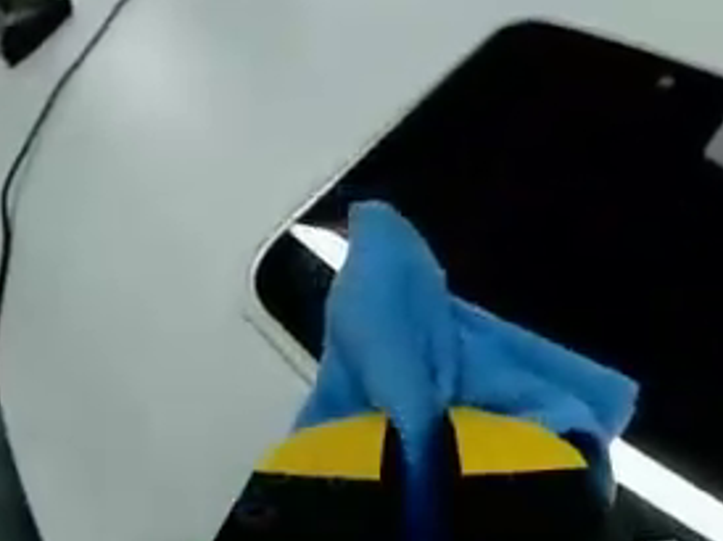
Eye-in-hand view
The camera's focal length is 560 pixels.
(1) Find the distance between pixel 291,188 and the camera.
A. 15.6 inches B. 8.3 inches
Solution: B
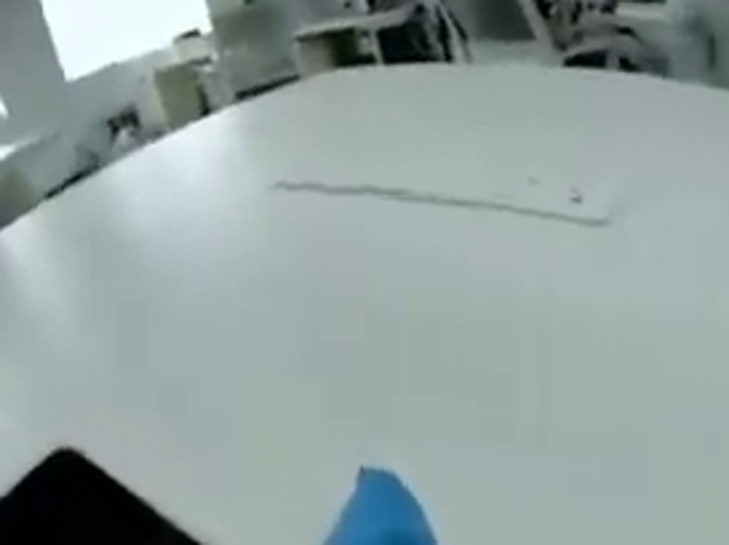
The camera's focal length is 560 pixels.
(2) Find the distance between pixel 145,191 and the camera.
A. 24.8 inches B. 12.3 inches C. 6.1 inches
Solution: A
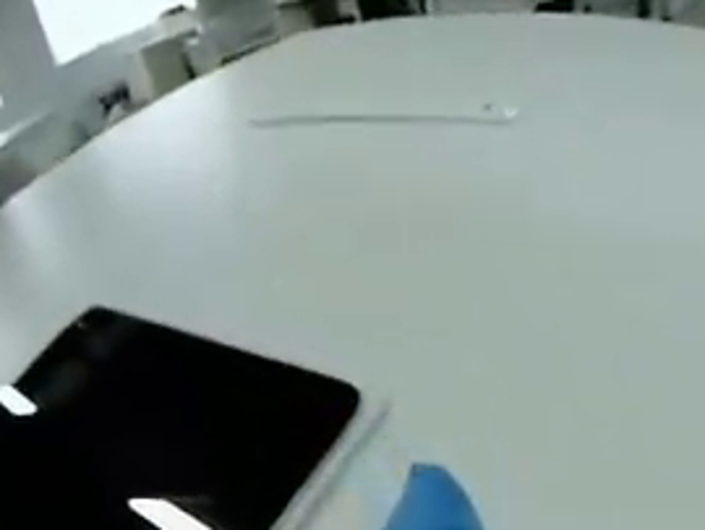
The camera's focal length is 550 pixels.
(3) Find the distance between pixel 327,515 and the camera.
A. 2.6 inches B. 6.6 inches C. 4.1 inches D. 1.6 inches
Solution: B
